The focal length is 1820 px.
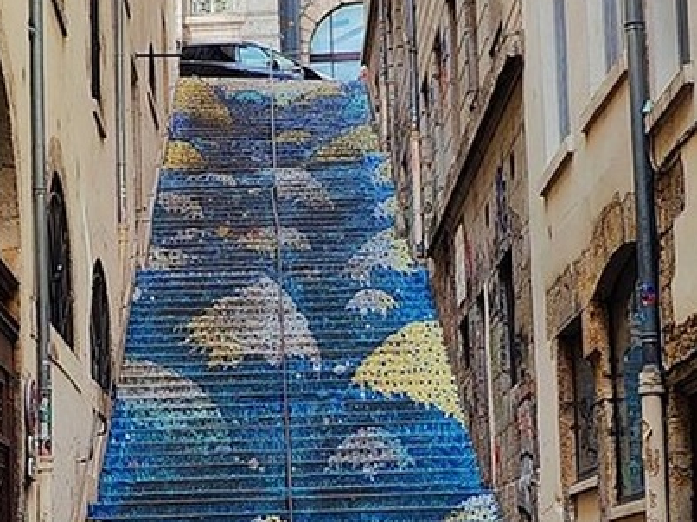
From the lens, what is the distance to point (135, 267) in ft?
63.2

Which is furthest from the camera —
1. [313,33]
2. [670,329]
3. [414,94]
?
[313,33]

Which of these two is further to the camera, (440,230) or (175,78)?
(175,78)

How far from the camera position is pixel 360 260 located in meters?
19.7

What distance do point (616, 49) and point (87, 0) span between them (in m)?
6.26

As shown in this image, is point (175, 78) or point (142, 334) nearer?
point (142, 334)

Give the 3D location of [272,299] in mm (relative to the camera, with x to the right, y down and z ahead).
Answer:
(-773, 395, 18502)

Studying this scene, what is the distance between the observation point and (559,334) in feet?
37.3

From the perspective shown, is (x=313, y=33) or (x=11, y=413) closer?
(x=11, y=413)

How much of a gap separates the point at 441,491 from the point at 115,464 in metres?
2.82

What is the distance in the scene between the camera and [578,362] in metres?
11.5

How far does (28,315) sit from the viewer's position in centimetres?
1090

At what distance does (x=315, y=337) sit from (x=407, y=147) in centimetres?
397

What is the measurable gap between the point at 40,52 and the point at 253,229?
30.7 ft

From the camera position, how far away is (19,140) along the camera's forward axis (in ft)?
35.2

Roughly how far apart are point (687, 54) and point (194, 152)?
53.5ft

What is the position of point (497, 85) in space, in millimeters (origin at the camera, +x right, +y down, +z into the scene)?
(1055, -1248, 13116)

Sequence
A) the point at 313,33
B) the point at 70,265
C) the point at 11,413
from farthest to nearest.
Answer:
1. the point at 313,33
2. the point at 70,265
3. the point at 11,413

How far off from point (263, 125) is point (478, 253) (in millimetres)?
11308

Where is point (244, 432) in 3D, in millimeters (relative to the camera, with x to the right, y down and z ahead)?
(-905, 1503, 15847)

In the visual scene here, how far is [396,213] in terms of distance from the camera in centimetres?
2105

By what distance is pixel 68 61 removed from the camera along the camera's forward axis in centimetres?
1341

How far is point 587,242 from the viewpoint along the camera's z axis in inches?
408
